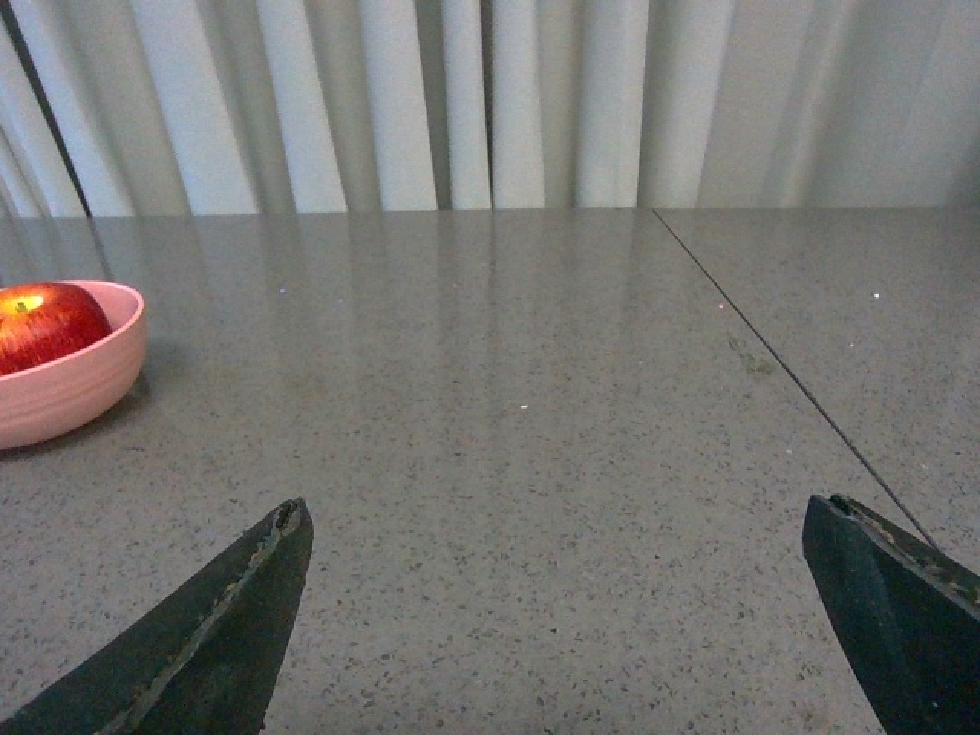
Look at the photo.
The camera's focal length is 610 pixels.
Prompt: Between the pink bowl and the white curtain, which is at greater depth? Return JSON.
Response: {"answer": "white curtain"}

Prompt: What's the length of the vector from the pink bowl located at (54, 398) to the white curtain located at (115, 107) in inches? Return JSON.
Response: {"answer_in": 21.3}

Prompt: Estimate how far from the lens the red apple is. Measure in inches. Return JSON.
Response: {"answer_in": 12.5}

